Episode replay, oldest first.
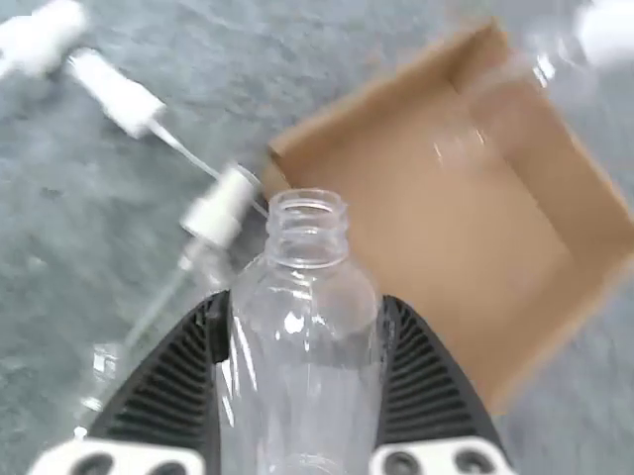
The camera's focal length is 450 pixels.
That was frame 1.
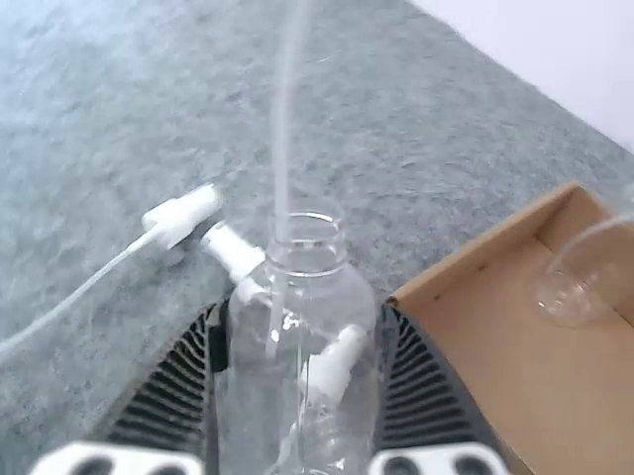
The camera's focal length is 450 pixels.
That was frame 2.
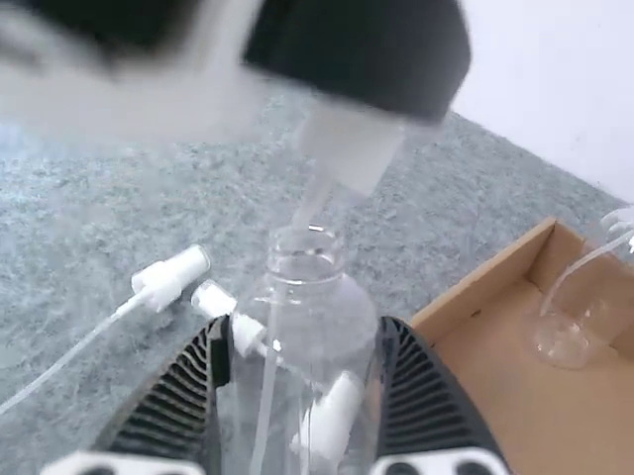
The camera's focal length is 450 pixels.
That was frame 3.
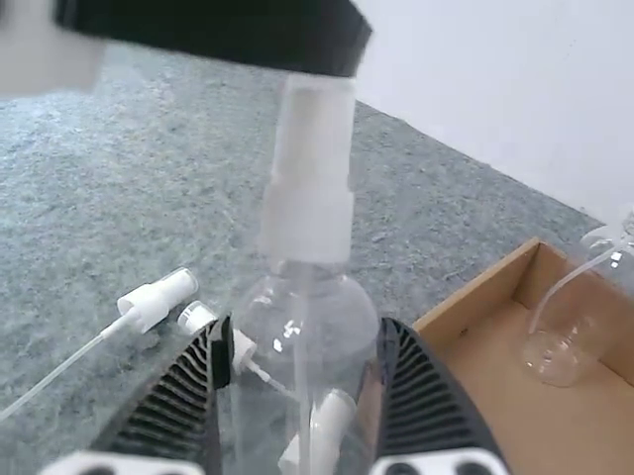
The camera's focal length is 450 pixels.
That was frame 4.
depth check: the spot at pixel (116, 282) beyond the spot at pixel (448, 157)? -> No.
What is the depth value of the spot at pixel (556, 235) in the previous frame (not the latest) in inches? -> About 12.5 in.
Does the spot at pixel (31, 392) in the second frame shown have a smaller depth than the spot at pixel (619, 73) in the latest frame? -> Yes.
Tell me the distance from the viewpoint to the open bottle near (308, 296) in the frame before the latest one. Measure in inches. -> About 4.6 in.
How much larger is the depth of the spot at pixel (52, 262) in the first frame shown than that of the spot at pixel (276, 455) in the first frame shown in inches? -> About 3.6 in.
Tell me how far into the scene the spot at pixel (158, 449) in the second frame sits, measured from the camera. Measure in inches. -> About 3.1 in.
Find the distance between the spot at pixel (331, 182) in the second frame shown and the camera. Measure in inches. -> About 14.3 in.
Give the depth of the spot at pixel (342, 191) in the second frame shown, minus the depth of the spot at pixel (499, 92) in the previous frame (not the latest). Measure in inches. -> -6.0 in.
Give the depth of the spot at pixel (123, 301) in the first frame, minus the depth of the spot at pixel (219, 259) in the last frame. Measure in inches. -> -2.8 in.
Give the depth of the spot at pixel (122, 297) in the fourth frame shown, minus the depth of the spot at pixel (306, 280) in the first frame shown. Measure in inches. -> 5.1 in.
